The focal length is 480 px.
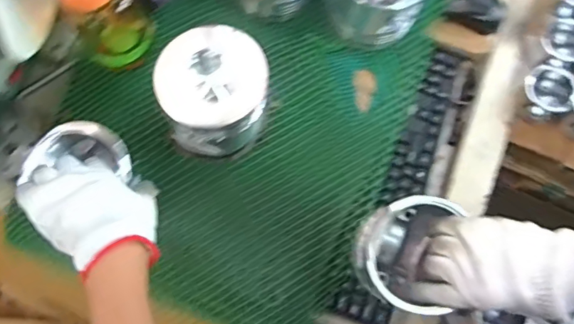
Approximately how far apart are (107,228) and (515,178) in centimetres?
128.0

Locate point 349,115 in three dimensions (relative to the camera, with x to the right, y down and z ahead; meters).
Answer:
(0.078, -0.058, 0.655)

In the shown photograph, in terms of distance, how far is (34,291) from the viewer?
961 millimetres

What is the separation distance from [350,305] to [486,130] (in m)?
0.32

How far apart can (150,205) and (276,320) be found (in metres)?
0.24

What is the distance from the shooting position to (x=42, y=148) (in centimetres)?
50.2

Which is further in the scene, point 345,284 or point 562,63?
point 562,63

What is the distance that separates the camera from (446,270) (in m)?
0.46

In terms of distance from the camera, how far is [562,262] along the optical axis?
1.377 ft

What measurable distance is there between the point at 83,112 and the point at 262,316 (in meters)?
0.35

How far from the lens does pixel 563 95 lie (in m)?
1.23

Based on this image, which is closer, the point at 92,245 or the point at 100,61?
the point at 92,245

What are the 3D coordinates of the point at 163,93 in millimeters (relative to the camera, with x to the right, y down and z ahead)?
(-133, -72, 506)

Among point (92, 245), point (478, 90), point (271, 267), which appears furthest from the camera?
point (478, 90)

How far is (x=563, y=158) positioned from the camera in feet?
4.21

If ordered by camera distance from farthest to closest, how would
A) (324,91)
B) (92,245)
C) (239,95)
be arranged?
(324,91) > (239,95) > (92,245)

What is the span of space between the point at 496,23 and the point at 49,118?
2.162ft

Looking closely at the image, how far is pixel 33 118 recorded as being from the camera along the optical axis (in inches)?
23.77

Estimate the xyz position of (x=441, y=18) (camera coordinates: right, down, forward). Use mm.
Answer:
(225, -212, 774)

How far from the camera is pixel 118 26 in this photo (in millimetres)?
627

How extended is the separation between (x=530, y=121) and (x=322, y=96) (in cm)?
81.2

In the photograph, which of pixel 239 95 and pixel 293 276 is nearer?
pixel 239 95

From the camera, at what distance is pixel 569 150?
126.6cm
